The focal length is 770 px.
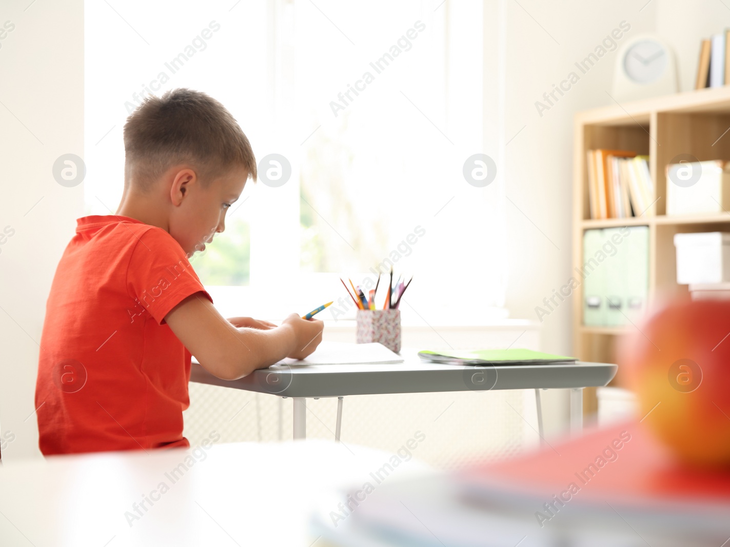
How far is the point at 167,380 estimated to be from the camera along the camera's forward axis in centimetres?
114

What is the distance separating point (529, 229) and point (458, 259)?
12.2 inches

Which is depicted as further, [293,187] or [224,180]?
[293,187]

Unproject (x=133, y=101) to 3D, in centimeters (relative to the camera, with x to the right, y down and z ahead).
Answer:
(-75, -56, 251)

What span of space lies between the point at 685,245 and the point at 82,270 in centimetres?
216

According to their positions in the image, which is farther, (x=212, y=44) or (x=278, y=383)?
(x=212, y=44)

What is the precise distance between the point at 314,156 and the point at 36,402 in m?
1.88

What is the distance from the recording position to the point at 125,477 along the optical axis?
1.11 ft

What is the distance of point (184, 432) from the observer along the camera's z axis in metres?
2.28

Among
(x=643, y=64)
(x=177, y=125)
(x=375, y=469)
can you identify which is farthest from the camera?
(x=643, y=64)

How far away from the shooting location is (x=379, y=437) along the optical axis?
2.59m

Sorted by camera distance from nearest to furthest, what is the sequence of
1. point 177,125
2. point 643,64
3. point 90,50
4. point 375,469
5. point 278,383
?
1. point 375,469
2. point 278,383
3. point 177,125
4. point 90,50
5. point 643,64

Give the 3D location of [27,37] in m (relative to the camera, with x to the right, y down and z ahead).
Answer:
(-0.97, -0.68, 2.22)

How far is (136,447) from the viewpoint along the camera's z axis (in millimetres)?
996

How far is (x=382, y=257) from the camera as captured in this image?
9.65ft

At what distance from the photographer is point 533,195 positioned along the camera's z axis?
3062 millimetres

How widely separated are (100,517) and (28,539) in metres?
0.03

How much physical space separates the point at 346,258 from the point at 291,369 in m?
1.74

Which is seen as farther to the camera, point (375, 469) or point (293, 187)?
point (293, 187)

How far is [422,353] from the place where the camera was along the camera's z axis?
145cm

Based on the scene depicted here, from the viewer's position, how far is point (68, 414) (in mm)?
1034

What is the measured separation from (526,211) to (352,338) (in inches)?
37.7

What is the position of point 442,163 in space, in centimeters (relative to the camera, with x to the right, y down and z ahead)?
(31, -43, 303)
